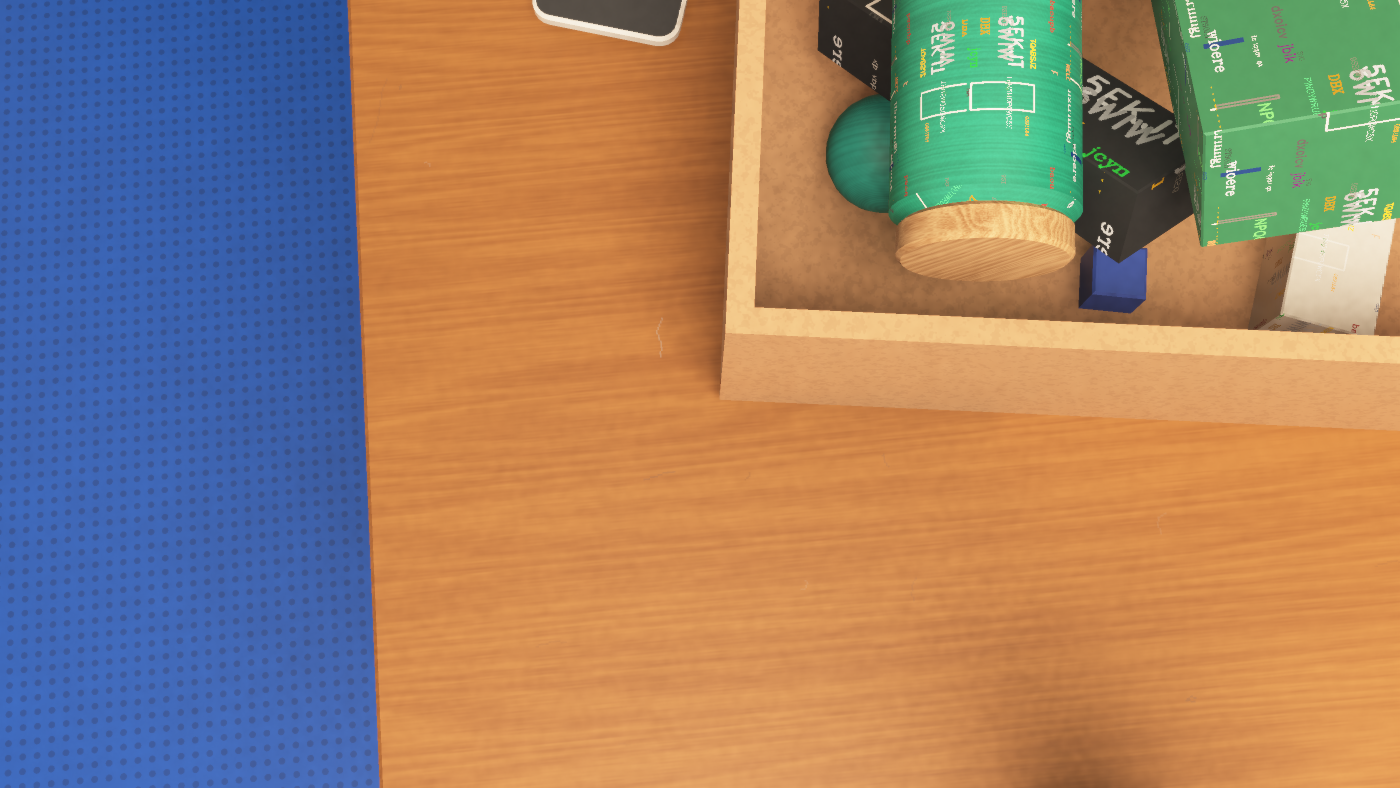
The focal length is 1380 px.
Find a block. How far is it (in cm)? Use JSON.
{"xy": [1112, 281], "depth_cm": 65.7}
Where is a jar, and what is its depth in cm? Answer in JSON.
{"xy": [986, 136], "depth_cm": 53.4}
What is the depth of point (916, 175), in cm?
54.8
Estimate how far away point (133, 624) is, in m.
1.29
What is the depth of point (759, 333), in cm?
55.6
